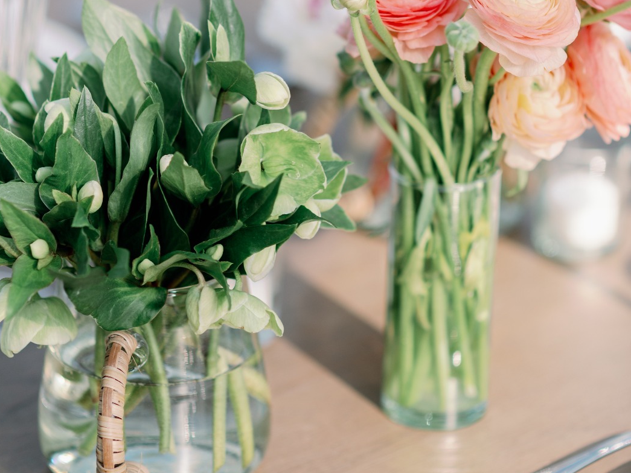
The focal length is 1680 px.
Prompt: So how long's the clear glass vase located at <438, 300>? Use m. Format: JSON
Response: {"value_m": 0.141}

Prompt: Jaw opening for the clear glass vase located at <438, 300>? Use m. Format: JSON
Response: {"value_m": 0.059}

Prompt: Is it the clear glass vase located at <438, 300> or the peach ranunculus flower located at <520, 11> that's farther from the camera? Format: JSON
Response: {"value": "clear glass vase"}

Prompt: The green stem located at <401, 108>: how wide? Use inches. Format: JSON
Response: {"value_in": 0.2}

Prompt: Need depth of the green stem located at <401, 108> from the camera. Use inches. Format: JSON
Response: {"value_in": 36.6}

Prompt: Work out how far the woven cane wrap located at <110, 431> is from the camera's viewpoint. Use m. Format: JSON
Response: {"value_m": 0.842}

